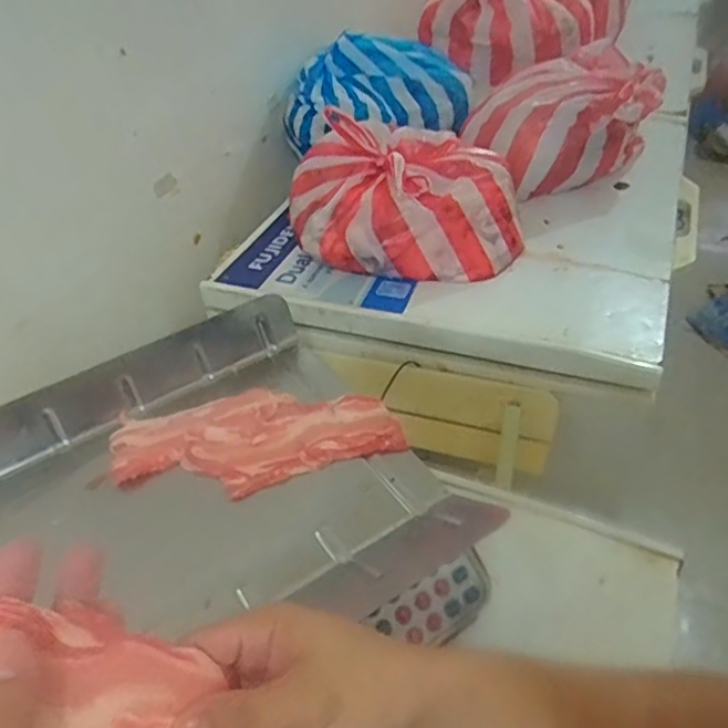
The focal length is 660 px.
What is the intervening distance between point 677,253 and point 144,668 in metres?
0.934

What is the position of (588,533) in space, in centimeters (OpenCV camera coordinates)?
(20.8, 15.8, 61.5)

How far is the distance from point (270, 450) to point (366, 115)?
2.413 feet

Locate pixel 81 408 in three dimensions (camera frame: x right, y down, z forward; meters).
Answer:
(-0.255, 0.040, 0.597)

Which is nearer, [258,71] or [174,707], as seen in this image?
[174,707]

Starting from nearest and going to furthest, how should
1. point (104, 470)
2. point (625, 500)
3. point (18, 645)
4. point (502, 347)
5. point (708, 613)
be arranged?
point (18, 645)
point (104, 470)
point (502, 347)
point (708, 613)
point (625, 500)

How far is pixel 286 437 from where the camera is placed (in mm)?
576

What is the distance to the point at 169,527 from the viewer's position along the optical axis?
0.526m

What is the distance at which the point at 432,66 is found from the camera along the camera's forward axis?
3.894ft

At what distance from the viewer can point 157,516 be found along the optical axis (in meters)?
0.533

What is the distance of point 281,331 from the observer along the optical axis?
0.673m

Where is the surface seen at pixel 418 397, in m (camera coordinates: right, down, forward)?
(0.076, 0.047, 0.925)

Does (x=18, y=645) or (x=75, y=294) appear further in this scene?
(x=75, y=294)

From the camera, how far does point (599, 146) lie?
1044mm

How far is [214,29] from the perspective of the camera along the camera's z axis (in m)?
1.006

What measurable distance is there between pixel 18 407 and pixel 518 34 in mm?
1254

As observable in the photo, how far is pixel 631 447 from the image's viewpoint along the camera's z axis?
6.151 feet

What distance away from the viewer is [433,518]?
50.0cm

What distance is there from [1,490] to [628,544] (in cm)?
55.7

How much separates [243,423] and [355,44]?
2.915 ft

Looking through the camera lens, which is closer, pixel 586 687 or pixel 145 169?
pixel 586 687

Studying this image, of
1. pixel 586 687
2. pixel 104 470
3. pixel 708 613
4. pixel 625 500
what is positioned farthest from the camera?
pixel 625 500

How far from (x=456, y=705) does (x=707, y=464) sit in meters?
1.808
